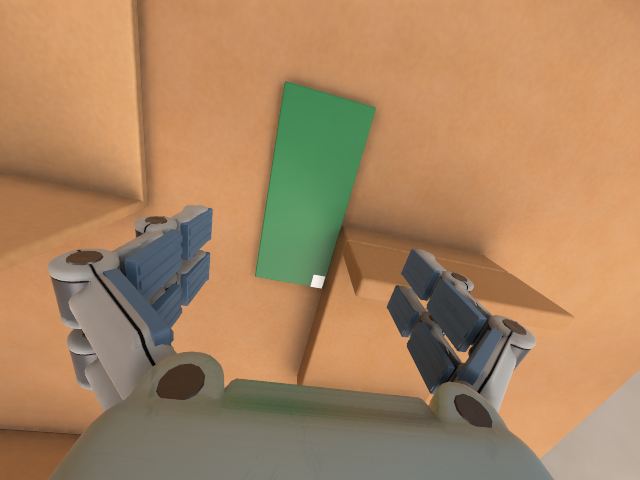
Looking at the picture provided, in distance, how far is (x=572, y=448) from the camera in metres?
1.495

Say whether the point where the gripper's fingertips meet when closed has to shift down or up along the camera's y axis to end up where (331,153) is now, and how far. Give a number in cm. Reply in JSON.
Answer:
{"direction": "up", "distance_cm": 11.4}

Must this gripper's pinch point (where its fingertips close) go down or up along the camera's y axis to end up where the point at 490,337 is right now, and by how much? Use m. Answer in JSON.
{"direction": "down", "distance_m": 0.019}

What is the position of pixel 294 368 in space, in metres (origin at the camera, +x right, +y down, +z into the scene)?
(-0.046, 0.231, 0.421)

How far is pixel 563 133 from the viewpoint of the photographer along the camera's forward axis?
28.0 centimetres

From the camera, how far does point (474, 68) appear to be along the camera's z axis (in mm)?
248

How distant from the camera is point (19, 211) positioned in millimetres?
196

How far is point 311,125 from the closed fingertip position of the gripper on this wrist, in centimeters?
17.6

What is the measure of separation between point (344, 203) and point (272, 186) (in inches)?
3.55

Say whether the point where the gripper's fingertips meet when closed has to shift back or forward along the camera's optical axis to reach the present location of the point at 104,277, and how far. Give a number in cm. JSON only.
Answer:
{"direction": "back", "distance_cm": 8.3}

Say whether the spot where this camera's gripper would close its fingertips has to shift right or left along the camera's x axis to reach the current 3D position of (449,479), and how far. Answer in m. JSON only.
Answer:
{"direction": "right", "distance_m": 0.028}

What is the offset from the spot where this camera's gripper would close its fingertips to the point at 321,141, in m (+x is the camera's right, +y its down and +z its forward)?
(0.008, -0.125, 0.114)

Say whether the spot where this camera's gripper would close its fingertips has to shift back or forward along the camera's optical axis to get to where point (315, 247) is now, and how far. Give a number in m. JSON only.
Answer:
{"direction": "forward", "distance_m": 0.167}

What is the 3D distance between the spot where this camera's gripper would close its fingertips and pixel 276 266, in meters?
0.185

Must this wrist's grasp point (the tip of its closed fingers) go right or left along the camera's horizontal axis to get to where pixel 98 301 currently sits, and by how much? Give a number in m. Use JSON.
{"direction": "left", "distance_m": 0.051}

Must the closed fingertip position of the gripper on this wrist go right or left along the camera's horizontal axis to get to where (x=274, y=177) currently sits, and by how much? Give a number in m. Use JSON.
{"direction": "left", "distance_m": 0.047}

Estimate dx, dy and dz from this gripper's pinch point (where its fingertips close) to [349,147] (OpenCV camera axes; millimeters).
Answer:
(40, -120, 118)

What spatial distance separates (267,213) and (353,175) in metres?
0.115

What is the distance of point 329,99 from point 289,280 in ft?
0.755

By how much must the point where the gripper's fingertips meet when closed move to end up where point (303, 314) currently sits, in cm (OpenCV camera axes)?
(-2.0, 10.4, 22.4)
